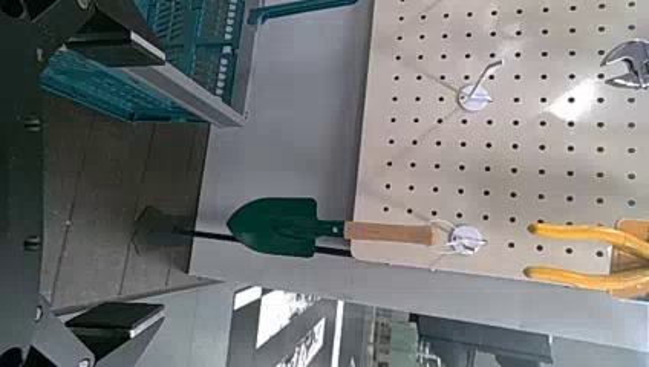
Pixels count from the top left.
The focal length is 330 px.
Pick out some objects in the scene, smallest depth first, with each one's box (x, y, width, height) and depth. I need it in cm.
1. yellow-handled pliers: [523, 223, 126, 68], 27.4 cm
2. teal plastic basket: [41, 0, 204, 122], 37.7 cm
3. beige pegboard: [352, 0, 297, 278], 39.6 cm

